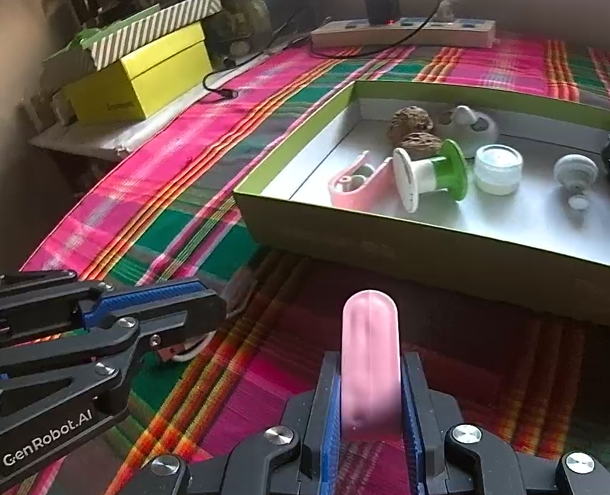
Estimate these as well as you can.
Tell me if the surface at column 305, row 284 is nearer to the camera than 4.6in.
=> no
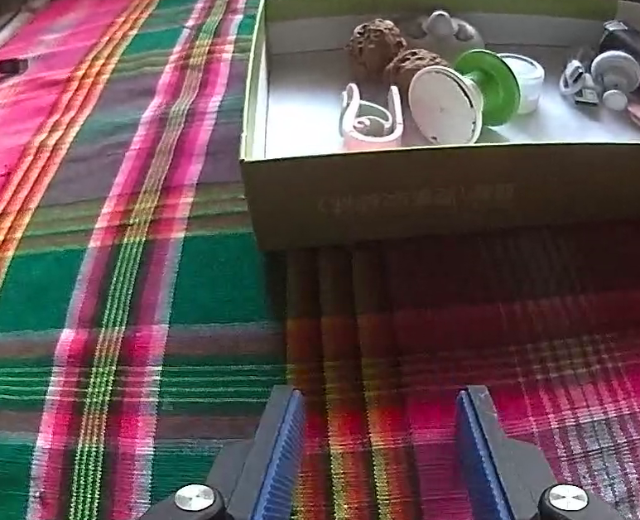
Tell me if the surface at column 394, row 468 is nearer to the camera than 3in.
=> no
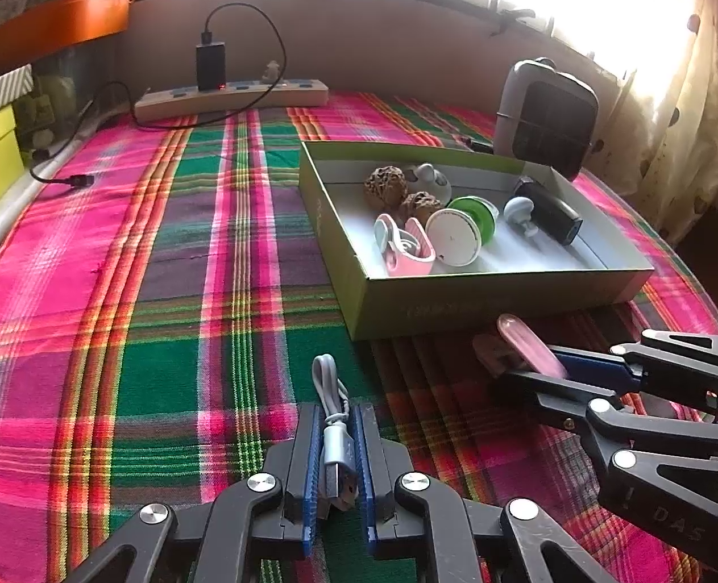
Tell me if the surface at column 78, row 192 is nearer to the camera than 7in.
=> no
